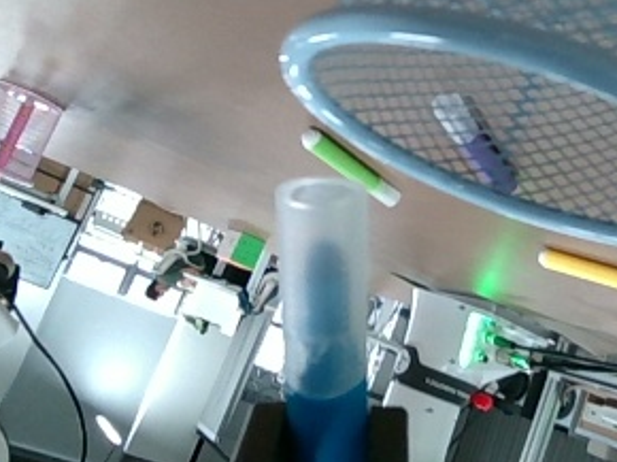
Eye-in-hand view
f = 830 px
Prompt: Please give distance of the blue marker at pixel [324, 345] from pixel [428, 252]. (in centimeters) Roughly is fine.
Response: 80

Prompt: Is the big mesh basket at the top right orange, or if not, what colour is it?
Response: Blue

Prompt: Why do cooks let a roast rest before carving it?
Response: Resting helps the meat keep more of its juices when it is cut.

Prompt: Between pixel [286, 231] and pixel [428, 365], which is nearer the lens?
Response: pixel [286, 231]

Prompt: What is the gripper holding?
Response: A blue marker with a translucent cap

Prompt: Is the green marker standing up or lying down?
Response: Lying

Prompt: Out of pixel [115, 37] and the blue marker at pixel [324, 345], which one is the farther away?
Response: pixel [115, 37]

